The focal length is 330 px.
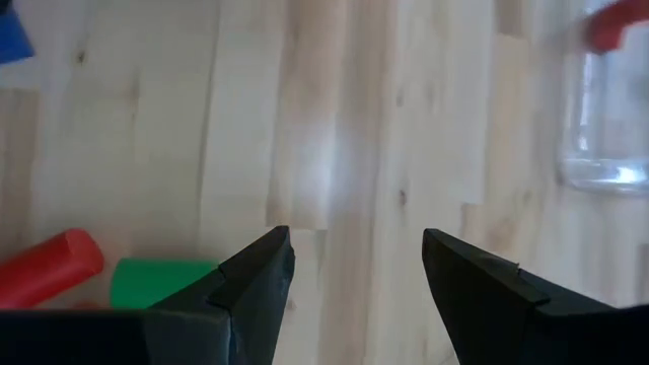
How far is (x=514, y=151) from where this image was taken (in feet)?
0.922

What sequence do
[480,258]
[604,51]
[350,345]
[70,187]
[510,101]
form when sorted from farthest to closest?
[604,51]
[510,101]
[350,345]
[70,187]
[480,258]

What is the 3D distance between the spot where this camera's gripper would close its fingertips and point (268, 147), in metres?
0.137

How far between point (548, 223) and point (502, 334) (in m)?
0.272

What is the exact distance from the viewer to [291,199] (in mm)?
230

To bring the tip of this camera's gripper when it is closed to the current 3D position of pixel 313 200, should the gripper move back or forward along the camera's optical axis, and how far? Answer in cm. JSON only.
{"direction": "forward", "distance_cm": 12.5}

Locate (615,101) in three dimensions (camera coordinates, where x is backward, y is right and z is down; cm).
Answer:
(-31.3, 27.4, -8.1)

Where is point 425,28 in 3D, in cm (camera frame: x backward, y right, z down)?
(-26.3, 7.7, -12.6)

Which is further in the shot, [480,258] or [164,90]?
[164,90]

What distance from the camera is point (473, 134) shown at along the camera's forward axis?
27.1cm

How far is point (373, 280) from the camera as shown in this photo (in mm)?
244

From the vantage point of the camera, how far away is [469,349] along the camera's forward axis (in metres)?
0.079

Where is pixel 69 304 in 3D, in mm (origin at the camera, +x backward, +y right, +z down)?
(-194, -155, 71)

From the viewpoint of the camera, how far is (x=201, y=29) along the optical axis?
21.9cm

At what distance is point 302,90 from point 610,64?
30.4 cm

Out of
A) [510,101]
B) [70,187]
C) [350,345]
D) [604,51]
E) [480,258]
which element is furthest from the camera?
[604,51]

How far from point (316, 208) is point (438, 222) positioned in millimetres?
99

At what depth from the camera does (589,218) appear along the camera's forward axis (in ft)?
0.984

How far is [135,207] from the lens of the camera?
205mm

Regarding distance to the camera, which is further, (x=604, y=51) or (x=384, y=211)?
(x=604, y=51)

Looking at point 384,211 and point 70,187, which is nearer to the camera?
point 70,187

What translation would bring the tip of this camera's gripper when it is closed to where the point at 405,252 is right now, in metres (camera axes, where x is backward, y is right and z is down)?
(-0.142, 0.047, 0.033)

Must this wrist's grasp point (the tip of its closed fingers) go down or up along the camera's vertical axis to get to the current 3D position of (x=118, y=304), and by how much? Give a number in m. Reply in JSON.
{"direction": "down", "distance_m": 0.047}

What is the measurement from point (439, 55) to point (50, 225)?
0.295m

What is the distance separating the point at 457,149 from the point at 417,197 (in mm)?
54

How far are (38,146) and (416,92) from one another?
0.255m

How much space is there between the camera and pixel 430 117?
0.261 meters
